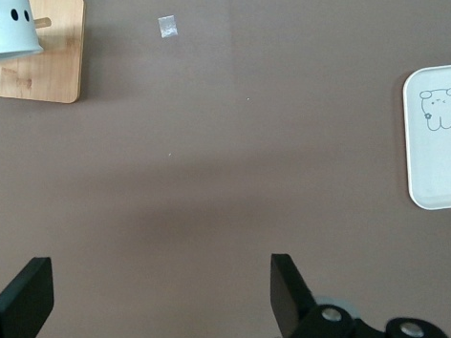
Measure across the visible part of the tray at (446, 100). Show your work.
Physical span ≈ 21.7 cm
Edge pixels: (446, 66), (446, 207)
Span in pixels = 207 - 66 = 141 px
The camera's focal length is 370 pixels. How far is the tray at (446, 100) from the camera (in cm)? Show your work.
Distance from the camera = focal length × physical span / span in pixels = 370 × 21.7 / 141 = 56.9 cm
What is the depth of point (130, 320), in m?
0.595
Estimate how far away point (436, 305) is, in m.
0.588
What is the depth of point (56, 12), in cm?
54.4
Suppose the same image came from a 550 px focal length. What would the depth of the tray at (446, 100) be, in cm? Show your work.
Distance from the camera = focal length × physical span / span in pixels = 550 × 21.7 / 141 = 84.6 cm
